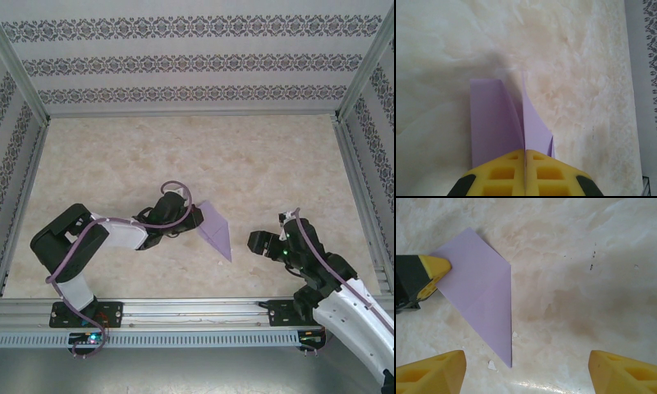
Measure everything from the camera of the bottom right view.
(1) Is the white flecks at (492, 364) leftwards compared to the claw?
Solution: yes
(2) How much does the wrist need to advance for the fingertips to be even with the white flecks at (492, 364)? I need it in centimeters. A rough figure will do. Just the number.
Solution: 9
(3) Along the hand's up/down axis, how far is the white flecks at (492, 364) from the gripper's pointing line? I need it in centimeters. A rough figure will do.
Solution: 10 down
